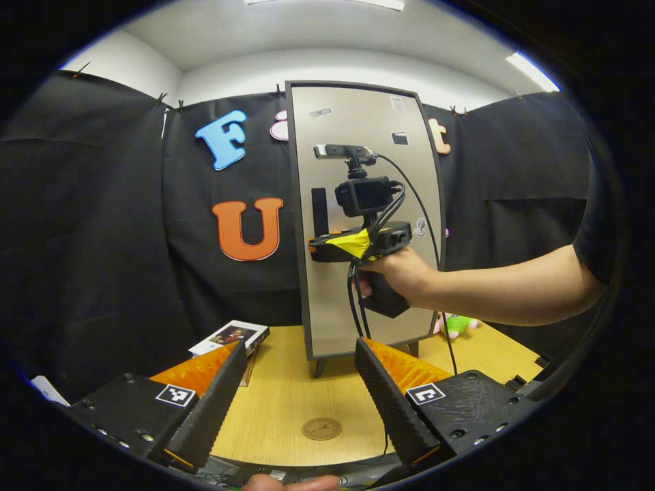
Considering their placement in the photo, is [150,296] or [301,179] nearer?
[301,179]

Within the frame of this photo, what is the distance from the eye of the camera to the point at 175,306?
0.77 m

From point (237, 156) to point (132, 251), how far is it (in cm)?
65.5

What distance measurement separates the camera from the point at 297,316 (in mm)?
929

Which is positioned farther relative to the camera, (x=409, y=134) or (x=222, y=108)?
(x=222, y=108)

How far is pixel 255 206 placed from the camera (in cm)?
87.9

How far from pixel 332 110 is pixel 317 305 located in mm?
521

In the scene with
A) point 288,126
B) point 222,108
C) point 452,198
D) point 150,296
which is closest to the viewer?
point 288,126

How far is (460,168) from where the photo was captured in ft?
3.42

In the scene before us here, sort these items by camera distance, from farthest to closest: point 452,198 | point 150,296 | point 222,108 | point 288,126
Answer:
point 452,198
point 222,108
point 150,296
point 288,126

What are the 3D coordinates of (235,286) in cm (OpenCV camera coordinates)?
(-39.7, 20.5, 86.9)

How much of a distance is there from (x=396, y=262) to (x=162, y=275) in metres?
0.92

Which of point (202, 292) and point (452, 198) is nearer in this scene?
point (202, 292)

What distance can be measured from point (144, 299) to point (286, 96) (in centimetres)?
94.9

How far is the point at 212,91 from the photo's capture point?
0.80 metres

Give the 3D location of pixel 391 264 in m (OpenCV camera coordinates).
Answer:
(0.087, 0.028, 0.286)

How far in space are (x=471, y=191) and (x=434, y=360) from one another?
3.428 ft

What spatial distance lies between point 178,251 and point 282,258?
0.48m

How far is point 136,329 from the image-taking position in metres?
0.56

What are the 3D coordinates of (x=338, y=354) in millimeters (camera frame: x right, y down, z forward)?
(37, 324, 510)

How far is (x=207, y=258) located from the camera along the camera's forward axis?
845 millimetres

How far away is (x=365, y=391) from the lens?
1.565 feet

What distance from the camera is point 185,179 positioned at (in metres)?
0.80
